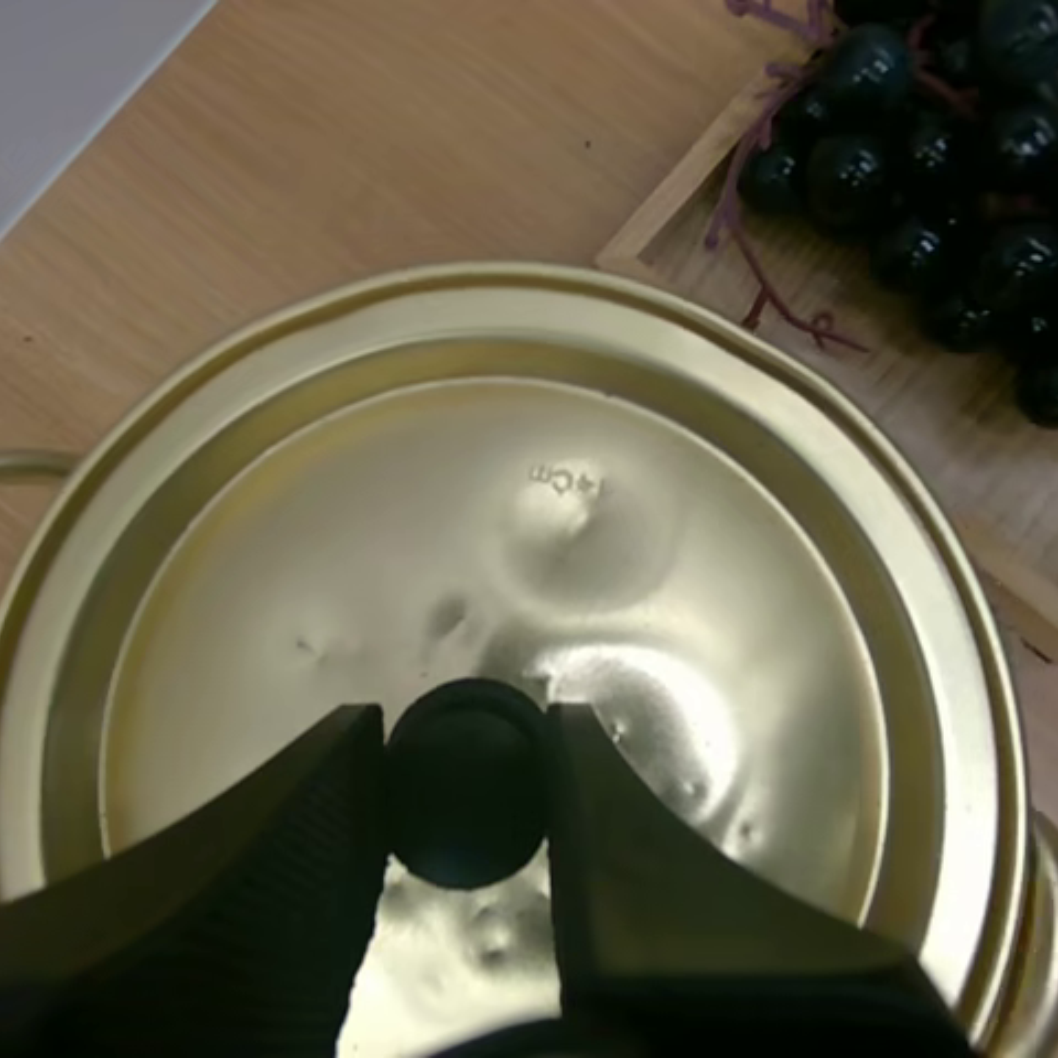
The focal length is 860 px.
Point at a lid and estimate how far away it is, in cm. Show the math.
Position in the image: (549, 483)
Edge pixels: (29, 555), (1008, 684)
Size in the image = √((1008 − 29)² + (684 − 555)²) = 987 px
True size ≈ 16.4 cm
Depth = focal length × true size / size in the image = 860 × 16.4 / 987 = 14.3 cm
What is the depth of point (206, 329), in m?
0.248
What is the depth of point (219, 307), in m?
0.249
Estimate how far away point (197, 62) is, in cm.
25.8
